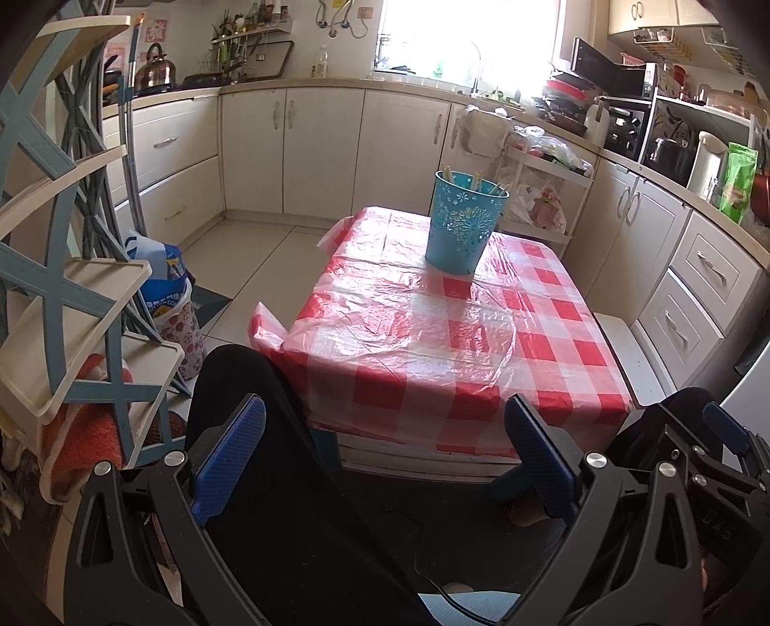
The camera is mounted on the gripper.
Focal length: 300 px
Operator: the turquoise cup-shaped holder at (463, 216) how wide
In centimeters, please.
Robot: 10.7 cm.
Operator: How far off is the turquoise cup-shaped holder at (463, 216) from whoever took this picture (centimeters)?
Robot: 44.5 cm.
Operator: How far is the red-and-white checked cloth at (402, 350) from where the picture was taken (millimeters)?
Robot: 357 mm.
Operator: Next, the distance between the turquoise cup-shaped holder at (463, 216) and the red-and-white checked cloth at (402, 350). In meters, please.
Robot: 0.244 m.
